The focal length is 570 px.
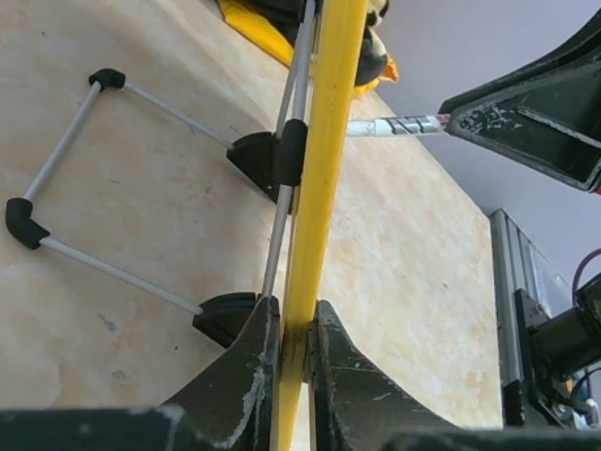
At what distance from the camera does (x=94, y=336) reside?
0.248 metres

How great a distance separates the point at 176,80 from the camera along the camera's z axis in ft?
1.388

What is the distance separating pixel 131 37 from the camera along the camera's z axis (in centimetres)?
41.2

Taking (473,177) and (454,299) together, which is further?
(473,177)

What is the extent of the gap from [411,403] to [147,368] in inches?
7.84

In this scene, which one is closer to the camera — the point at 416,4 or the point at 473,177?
the point at 416,4

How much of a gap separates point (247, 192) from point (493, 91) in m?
0.185

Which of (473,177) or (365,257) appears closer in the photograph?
(365,257)

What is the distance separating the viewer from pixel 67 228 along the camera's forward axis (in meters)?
0.272

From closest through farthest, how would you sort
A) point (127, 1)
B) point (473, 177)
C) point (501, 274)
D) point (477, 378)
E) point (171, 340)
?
point (171, 340) < point (127, 1) < point (477, 378) < point (501, 274) < point (473, 177)

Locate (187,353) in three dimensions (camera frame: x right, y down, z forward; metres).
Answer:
(-0.057, 0.065, 0.281)

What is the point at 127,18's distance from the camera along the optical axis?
0.422 m

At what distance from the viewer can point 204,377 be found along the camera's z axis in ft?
0.309

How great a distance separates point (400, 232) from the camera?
0.562m

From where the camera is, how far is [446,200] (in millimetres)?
726

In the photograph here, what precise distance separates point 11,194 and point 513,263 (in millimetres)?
640

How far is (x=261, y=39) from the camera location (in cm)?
56.5

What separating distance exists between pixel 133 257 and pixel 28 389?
9.2 centimetres

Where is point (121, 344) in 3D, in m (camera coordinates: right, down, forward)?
(-0.082, 0.055, 0.256)

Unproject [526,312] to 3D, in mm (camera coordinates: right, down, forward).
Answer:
(259, 100, 645)

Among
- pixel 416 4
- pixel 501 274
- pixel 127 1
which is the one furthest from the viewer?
pixel 416 4

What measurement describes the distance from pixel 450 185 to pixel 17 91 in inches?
23.39

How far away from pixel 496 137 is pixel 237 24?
340 millimetres
